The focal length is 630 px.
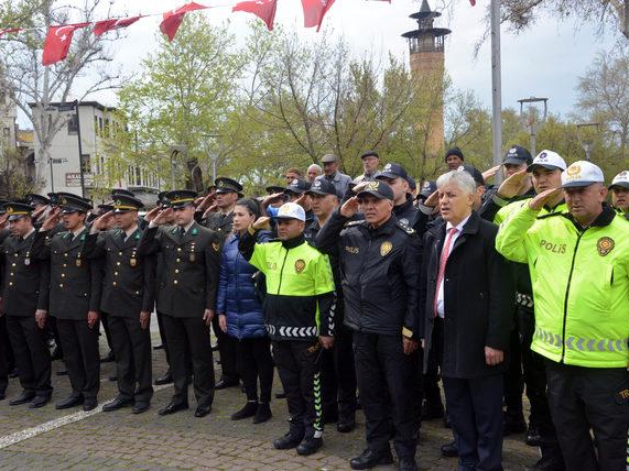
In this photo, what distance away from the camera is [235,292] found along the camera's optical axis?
252 inches

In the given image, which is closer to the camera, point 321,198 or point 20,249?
point 321,198

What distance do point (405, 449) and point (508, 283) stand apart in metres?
1.50

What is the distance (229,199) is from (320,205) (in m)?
2.13

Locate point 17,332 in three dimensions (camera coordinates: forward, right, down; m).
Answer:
(7.28, -3.45, 1.13)

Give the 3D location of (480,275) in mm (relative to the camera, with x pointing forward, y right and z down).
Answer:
(4298, 1131, 273)

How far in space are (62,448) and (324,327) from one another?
2627 millimetres

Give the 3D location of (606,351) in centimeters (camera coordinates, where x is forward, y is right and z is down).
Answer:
(362, 167, 66)

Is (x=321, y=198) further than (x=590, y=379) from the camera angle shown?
Yes

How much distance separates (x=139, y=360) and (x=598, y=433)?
15.2ft

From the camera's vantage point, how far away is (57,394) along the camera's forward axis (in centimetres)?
743

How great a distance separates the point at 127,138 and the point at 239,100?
6.48m

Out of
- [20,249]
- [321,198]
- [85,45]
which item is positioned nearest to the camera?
[321,198]

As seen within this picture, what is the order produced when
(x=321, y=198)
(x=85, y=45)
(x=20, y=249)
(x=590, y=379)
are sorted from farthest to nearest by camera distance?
(x=85, y=45) → (x=20, y=249) → (x=321, y=198) → (x=590, y=379)

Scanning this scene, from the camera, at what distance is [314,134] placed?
789 inches

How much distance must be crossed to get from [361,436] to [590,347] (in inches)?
101

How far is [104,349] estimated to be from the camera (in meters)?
9.61

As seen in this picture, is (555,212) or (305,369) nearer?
(555,212)

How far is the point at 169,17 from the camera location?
852 cm

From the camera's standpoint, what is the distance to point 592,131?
35.1 meters

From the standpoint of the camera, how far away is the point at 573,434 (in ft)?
12.5

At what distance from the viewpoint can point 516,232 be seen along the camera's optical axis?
406 centimetres

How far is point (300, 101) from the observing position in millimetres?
19652
